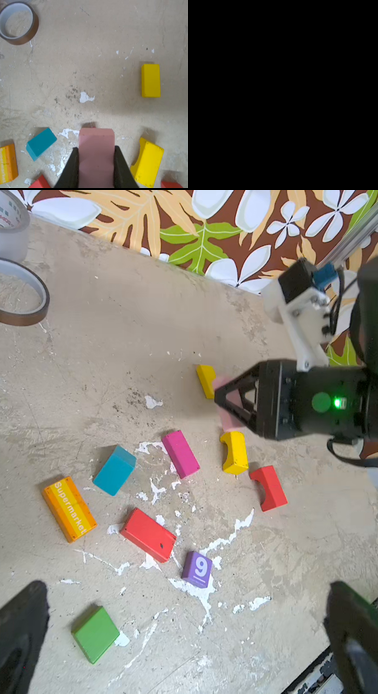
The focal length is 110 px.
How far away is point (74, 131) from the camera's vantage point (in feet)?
0.68

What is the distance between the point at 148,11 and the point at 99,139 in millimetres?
271

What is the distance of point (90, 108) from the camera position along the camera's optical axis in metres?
0.21

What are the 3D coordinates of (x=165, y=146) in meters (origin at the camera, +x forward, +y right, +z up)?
(0.190, 0.128, -0.088)

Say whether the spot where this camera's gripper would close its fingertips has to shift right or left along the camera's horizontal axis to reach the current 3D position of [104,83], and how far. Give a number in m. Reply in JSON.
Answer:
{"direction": "right", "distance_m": 0.022}

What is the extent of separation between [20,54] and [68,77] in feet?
0.41

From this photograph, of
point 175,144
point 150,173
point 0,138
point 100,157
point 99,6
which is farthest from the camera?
point 99,6

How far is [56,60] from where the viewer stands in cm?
22.9

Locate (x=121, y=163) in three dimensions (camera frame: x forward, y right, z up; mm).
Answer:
(73, 19, -44)

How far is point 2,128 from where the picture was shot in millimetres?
217

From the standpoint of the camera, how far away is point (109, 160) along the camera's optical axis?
0.287 feet

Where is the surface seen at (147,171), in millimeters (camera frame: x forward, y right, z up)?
(161, 81, -109)

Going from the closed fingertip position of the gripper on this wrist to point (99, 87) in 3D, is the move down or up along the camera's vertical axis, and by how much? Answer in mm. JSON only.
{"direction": "up", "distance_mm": 62}

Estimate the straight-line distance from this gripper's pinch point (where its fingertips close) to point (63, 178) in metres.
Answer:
0.04

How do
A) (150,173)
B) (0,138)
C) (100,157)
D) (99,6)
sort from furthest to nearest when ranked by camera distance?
(99,6)
(0,138)
(150,173)
(100,157)

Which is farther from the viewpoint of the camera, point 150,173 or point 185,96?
point 185,96

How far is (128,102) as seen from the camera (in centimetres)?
20.6

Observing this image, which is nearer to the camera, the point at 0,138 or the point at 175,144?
the point at 175,144

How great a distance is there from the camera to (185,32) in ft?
0.71

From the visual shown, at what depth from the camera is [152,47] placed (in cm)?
21.8

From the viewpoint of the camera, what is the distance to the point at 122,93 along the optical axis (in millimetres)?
209

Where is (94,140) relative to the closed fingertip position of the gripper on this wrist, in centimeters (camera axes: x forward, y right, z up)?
(-0.4, 0.2, 1.3)

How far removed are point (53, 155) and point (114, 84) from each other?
174mm

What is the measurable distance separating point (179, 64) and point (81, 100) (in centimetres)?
20.6

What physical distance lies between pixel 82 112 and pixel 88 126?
0.092 feet

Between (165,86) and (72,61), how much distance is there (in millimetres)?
193
